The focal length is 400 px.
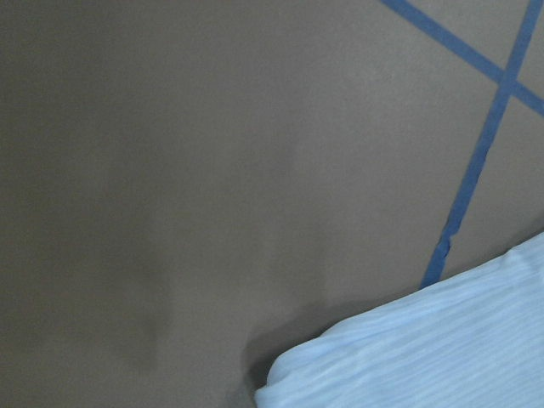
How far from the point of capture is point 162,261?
0.175m

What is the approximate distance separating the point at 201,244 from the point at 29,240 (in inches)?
2.74

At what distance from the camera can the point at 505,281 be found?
220 mm

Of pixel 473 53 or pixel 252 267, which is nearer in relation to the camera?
pixel 252 267

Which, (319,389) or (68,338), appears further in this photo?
(319,389)

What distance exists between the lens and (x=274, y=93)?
192mm

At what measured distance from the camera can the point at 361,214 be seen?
20.3cm

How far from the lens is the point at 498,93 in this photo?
0.229 m

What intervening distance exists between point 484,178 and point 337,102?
9.7 centimetres

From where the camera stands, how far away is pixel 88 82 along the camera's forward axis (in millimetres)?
169

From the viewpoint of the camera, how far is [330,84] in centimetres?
20.0

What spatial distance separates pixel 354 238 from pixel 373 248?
0.012 m

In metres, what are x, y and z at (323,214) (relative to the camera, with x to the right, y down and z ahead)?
(0.025, 0.004, 0.197)

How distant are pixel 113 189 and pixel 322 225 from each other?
0.099m

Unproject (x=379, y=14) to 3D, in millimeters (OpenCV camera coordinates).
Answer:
(56, -101, 208)

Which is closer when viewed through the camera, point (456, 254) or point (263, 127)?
point (263, 127)

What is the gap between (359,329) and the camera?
0.639ft

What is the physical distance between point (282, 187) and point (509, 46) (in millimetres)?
165

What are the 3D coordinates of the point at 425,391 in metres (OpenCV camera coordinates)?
(0.079, 0.096, 0.203)

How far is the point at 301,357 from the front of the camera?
7.22 inches

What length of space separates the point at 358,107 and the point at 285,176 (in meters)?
0.054
